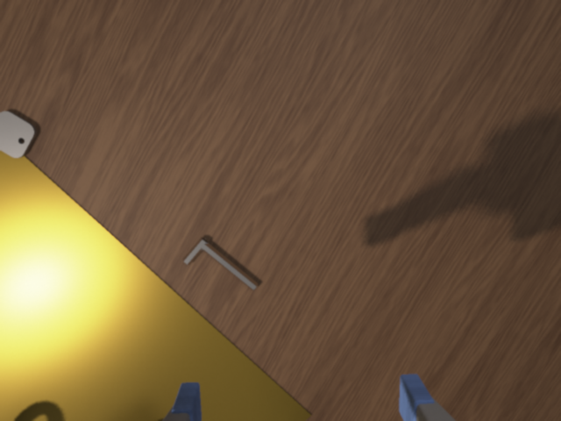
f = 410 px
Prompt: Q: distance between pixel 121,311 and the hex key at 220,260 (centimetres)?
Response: around 8.1 cm

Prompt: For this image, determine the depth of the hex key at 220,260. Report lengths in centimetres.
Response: around 28.1 cm

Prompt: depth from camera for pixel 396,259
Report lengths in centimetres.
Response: around 29.1 cm

